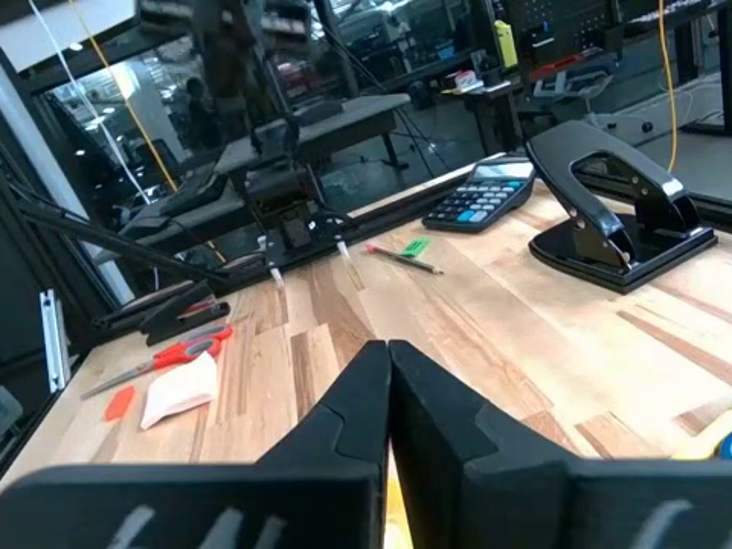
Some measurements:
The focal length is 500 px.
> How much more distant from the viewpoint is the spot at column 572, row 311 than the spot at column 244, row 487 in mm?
386
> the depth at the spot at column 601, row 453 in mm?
288
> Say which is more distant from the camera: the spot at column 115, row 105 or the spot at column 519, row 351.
spot at column 115, row 105
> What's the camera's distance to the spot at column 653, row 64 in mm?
3641
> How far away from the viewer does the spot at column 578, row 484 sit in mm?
36
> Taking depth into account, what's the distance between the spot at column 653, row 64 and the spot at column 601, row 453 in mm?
4202
